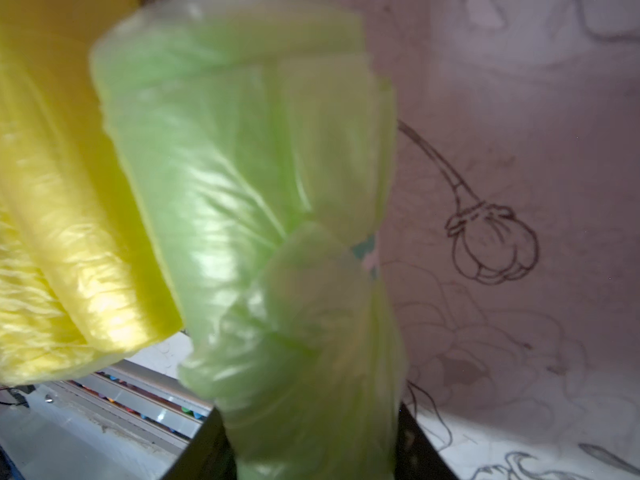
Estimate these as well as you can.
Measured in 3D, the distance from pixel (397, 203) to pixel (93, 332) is 0.095 metres.
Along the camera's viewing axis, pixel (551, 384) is 0.081 metres out.
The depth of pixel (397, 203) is 0.077 metres.
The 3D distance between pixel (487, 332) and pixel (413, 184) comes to 0.046 metres.
